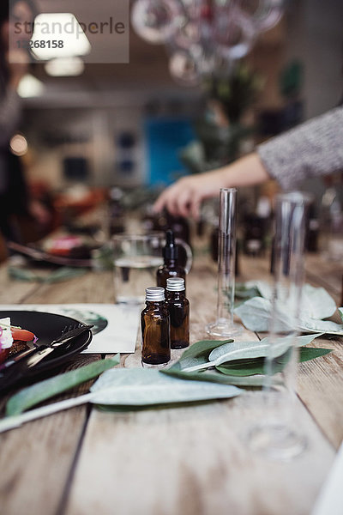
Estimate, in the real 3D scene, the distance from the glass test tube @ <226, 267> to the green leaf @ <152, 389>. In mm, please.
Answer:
218
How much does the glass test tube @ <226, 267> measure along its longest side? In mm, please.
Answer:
163
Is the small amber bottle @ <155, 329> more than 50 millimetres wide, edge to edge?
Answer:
No.
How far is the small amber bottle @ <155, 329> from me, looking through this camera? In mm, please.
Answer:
708
